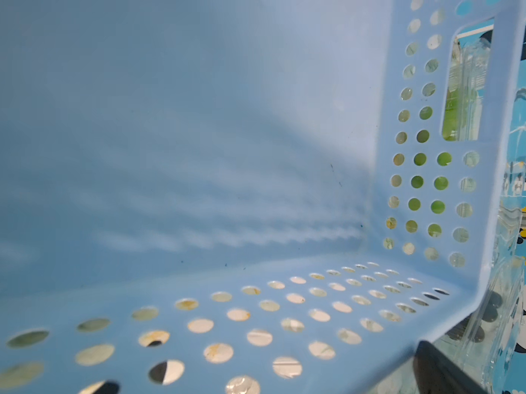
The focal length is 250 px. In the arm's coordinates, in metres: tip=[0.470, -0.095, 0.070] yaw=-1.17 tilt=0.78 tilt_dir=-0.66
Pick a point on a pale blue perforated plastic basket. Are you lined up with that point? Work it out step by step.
Pale blue perforated plastic basket: pixel (155, 151)
Where the gripper would land if lowered vertically: (284, 354)
Error right in the picture ≈ -0.027 m
Error up in the picture ≈ 0.074 m
Picture right, in the arm's axes = (cos(yaw), sin(yaw)) = (cos(-1.17), sin(-1.17)) = (0.390, -0.921)
Picture up, in the arm's axes = (-sin(yaw), cos(yaw)) = (0.921, 0.390)
Move = error right × picture right + error up × picture up = -0.027 × (0.390, -0.921) + 0.074 × (0.921, 0.390) = (0.058, 0.054) m
Target = tip + move = (0.470, -0.095) + (0.058, 0.054) = (0.528, -0.041) m
Length of the move = √(0.058² + 0.054²) = 0.079 m
Lined up (within 0.02 m)? 0.079 ≥ 0.02, so no
